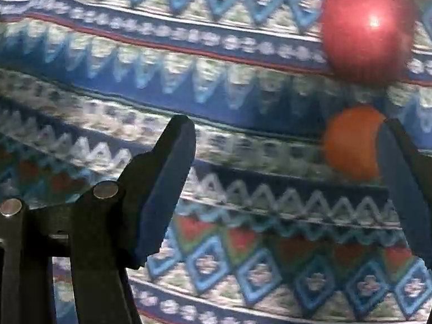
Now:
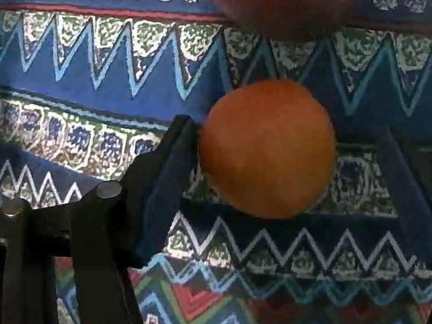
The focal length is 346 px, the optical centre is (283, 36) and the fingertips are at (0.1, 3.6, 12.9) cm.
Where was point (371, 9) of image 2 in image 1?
[408, 72]
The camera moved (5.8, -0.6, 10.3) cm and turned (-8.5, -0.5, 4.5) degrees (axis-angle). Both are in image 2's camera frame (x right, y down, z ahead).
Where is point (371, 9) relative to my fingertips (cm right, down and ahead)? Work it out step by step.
In image 1: (408, 72)
Lens distortion: too large to triangulate
Depth ≈ 14.4 cm
Right of the camera = (x − centre x) × depth / focal length = (371 − 283) × 14.4 / 346 = 3.7 cm
Down from the camera = (y − centre y) × depth / focal length = (9 − 36) × 14.4 / 346 = -1.1 cm
Offset = (right, down, depth) − fingertips = (3.7, -1.1, 14.4) − (0.1, 3.6, 12.9) = (3.6, -4.7, 1.5) cm
Between the fingers? no
